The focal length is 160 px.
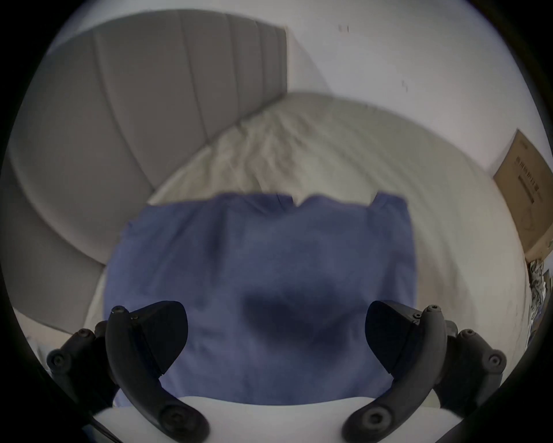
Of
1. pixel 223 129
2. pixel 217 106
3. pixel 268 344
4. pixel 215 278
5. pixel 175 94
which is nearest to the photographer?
pixel 268 344

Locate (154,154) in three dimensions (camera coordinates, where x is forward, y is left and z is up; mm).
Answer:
(203, 200, 110)

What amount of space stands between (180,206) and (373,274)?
0.813ft

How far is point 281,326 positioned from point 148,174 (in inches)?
11.13

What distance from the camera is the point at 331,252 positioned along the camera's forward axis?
0.486 feet

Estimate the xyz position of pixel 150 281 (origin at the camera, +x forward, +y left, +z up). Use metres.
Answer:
(0.134, 0.136, -0.064)

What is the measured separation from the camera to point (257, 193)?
21.0 centimetres

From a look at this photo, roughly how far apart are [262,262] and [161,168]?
0.240 metres

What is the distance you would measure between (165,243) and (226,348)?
137 mm

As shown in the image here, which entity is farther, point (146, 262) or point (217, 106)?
point (217, 106)

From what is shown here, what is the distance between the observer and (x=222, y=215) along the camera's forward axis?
18.7 cm

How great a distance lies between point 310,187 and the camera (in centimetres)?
21.8

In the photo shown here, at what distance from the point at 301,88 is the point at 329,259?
34.63 inches

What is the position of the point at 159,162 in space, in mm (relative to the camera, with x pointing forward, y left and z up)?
(219, 199, 100)

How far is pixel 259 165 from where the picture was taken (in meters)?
0.250

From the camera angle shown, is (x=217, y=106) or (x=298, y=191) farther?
(x=217, y=106)

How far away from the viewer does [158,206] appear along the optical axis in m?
0.207

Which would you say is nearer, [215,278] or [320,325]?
[320,325]

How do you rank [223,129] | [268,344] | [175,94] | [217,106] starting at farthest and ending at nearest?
[223,129], [217,106], [175,94], [268,344]

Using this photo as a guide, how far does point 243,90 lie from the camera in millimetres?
345

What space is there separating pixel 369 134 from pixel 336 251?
36.0 cm

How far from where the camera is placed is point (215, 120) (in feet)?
1.002

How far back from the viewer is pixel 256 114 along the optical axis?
1.338ft
